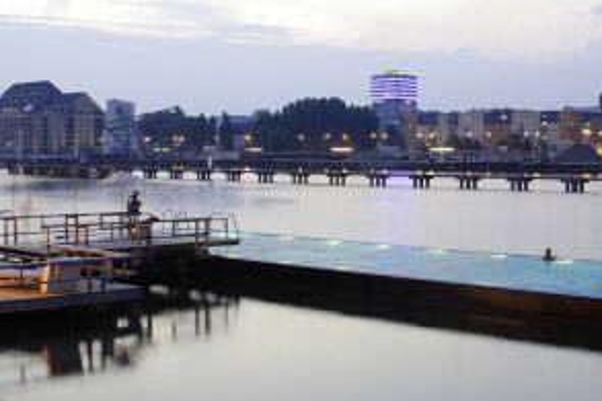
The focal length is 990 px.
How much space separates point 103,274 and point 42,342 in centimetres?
270

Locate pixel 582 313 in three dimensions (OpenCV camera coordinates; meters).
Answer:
(7.07, 2.83, 24.83)

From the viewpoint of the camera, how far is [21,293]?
25.0 m

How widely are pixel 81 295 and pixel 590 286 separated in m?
13.5

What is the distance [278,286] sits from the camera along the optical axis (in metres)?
32.1

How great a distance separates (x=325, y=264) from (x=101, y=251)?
7508 mm

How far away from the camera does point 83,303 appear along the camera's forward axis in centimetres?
2486

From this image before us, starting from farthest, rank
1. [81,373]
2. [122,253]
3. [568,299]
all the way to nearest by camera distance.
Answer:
[122,253] > [568,299] > [81,373]

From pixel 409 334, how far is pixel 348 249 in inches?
484

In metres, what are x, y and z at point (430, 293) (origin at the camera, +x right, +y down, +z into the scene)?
(3.65, 2.59, 27.91)

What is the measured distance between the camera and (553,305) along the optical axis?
25173mm

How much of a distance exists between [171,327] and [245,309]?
3.35 m

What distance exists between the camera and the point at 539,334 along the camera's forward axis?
80.2 ft

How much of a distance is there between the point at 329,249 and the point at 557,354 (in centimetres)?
1592

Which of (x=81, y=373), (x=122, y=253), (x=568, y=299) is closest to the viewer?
(x=81, y=373)

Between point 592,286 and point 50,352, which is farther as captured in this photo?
point 592,286

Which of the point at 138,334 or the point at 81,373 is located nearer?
the point at 81,373

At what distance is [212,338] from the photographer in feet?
83.1

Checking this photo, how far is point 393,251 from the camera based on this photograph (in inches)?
1433

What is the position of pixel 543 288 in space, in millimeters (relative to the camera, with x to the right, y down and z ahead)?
(6537, 2378, 26660)

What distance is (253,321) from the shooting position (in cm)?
2754

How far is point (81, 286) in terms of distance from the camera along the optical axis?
2590 centimetres

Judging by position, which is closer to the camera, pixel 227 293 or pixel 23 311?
pixel 23 311
